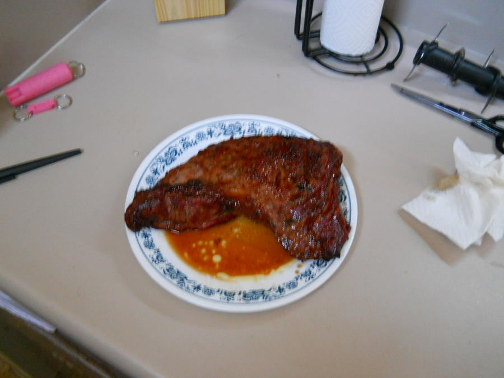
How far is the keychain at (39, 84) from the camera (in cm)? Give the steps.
Edge pixels: (7, 99), (83, 64)
Real size ≈ 11.2 cm
Size in pixels = √((83 − 7)² + (99 − 64)²) = 84 px
Focal length ≈ 540 px
Distance from the camera = focal length × real size / size in pixels = 540 × 11.2 / 84 = 72.0 cm
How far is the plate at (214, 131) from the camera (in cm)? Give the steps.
Edge pixels: (124, 209), (358, 209)
Real size ≈ 26.7 cm
Size in pixels = 358 − 124 = 234 px
Distance from the camera = focal length × real size / size in pixels = 540 × 26.7 / 234 = 61.6 cm
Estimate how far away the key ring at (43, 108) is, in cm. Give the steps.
Edge pixels: (13, 116), (72, 98)
Real size ≈ 8.1 cm
Size in pixels = √((72 − 13)² + (116 − 98)²) = 62 px
Distance from the camera = focal length × real size / size in pixels = 540 × 8.1 / 62 = 70.5 cm
